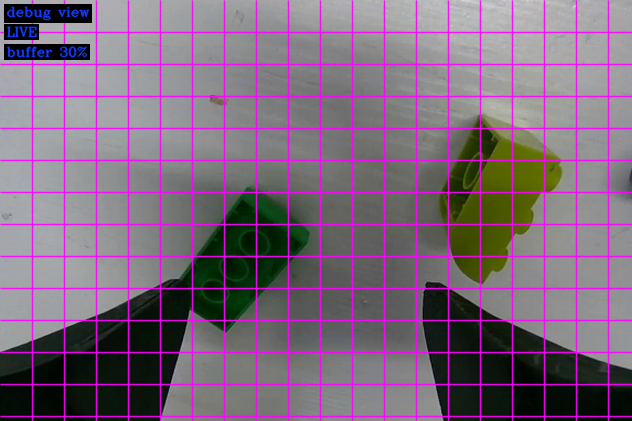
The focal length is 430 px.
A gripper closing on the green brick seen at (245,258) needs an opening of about 0.031 meters.
